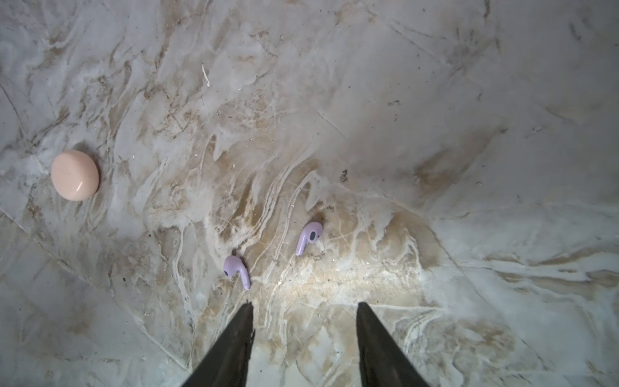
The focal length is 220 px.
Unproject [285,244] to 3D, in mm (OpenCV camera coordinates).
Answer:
(-17, 42, 185)

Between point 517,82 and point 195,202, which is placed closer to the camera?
point 517,82

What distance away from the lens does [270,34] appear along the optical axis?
170 mm

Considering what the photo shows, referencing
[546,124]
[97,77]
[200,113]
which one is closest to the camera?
[546,124]

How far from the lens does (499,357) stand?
5.88 inches

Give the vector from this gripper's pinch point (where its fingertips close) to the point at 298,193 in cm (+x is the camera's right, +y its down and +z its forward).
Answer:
(-0.4, -4.8, 8.3)

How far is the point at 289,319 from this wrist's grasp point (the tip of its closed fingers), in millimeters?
111

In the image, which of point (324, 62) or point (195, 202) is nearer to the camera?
point (324, 62)

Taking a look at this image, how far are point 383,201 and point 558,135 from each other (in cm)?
10.6

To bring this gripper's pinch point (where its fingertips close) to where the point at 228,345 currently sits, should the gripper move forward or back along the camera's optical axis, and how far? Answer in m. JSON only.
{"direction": "back", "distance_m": 0.025}

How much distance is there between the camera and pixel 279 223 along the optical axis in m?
0.184

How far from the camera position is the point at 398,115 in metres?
0.152

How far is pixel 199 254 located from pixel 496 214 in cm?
24.1

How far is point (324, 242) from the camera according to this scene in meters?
0.175

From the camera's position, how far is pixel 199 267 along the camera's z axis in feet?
0.693

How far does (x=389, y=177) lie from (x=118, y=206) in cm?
27.2

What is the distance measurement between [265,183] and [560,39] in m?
0.205

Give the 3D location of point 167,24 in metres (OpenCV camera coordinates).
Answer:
(-0.123, -0.140, 0.195)

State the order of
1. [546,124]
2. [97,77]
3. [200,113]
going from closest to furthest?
[546,124], [200,113], [97,77]

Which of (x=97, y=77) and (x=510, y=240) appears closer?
(x=510, y=240)

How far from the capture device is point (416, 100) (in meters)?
0.148

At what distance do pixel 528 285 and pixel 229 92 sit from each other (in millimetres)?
255

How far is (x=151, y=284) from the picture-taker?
23.0cm

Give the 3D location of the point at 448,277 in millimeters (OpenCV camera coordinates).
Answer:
(102, 57, 153)

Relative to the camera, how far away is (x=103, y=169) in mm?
233

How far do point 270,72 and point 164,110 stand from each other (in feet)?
0.360

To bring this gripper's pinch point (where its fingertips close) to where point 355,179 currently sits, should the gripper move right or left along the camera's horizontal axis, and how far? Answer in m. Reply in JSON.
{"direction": "right", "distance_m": 0.039}
